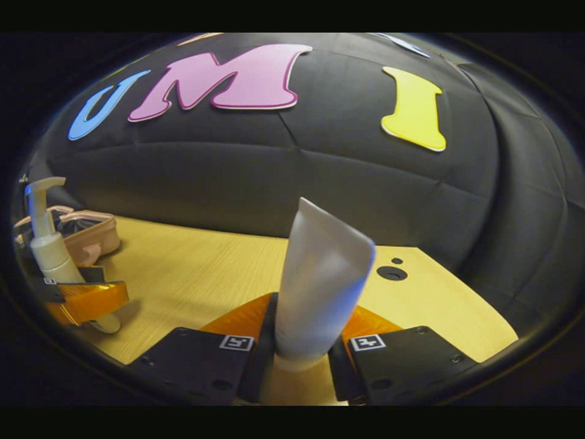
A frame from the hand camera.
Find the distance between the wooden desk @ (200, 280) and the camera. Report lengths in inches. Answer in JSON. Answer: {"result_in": 9}
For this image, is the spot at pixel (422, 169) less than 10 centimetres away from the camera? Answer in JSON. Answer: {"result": false}
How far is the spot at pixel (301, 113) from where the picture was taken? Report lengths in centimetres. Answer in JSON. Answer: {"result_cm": 28}
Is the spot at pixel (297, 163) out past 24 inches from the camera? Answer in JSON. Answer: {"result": false}
